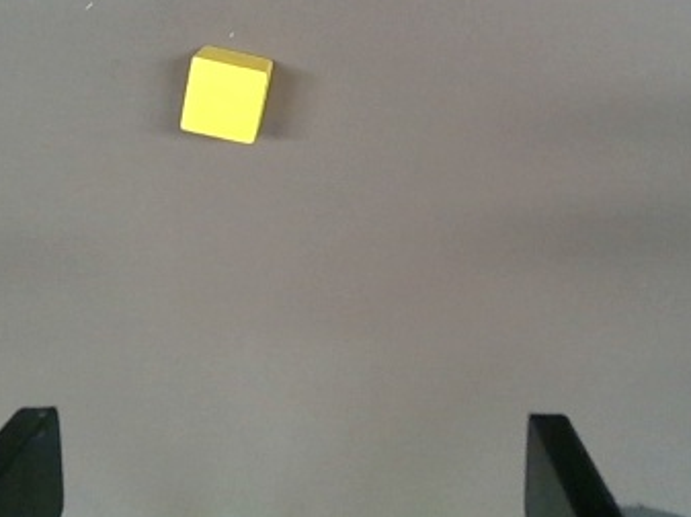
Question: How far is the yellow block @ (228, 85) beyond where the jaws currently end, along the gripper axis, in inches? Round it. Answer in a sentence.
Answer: The remaining forward travel before the fingers are even with the yellow block @ (228, 85) is 14 in.

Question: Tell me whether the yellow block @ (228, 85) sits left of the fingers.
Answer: Yes.

